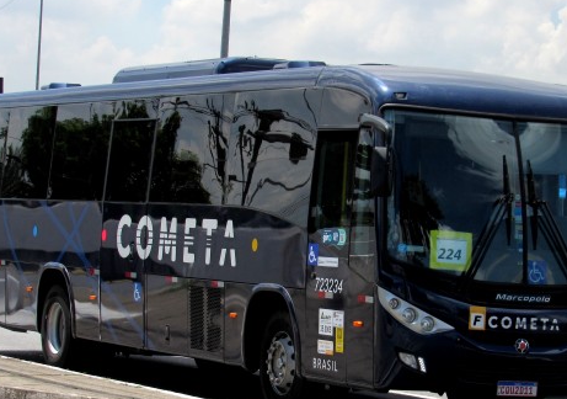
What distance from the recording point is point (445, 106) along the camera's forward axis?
1283 cm

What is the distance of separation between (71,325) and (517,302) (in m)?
7.35

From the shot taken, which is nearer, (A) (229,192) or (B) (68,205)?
(A) (229,192)

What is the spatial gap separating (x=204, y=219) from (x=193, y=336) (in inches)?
49.9

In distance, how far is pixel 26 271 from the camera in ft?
62.9

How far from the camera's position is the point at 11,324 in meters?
19.5

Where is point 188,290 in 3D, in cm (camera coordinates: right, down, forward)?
(-103, 98, 1561)

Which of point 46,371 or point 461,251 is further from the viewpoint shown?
point 46,371

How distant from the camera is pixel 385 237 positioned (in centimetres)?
1247

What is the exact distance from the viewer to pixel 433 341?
12259mm

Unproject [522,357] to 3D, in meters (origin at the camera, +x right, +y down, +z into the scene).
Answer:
(2.10, 1.39, 12.52)

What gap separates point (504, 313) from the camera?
41.0 ft

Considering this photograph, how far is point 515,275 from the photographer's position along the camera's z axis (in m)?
12.6

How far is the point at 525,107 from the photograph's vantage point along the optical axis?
13169 millimetres

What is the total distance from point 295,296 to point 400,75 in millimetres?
2346

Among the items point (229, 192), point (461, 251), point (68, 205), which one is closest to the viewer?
point (461, 251)

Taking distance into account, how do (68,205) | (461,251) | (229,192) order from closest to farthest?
(461,251), (229,192), (68,205)

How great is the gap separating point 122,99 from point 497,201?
6.43m

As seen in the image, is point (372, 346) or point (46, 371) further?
point (46, 371)

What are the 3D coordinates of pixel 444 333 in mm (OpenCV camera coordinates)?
(1390, 1151, 12304)

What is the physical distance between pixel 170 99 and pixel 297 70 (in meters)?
2.69

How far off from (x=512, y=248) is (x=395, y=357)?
4.79ft

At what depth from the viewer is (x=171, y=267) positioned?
15.9 metres
